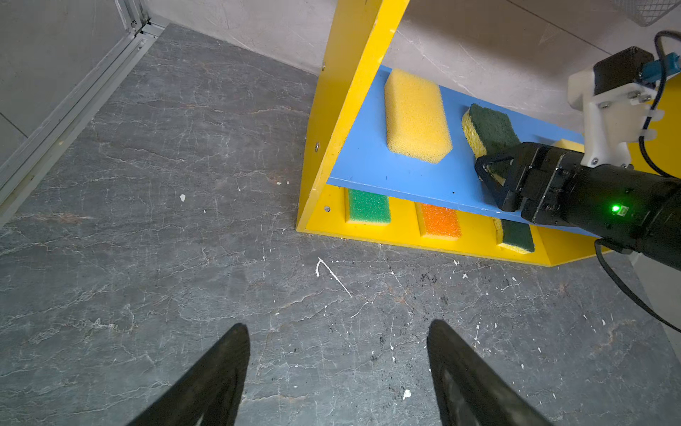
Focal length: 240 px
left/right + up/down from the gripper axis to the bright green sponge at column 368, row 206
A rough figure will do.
It's 5cm to the right and 8cm down in the gripper's frame.
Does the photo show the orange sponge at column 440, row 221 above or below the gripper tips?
In the photo, the orange sponge at column 440, row 221 is above the gripper tips.
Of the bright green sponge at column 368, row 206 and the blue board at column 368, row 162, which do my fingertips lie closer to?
Nearer: the blue board
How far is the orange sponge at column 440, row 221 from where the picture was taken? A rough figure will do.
40cm, roughly.
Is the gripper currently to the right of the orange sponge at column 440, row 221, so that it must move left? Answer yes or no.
No
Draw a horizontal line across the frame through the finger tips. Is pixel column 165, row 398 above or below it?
In the frame, pixel column 165, row 398 is below the finger tips.
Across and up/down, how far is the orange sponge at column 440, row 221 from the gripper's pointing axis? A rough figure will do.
Aligning the claw with the orange sponge at column 440, row 221 in the tool frame takes 17cm to the right and 12cm down.
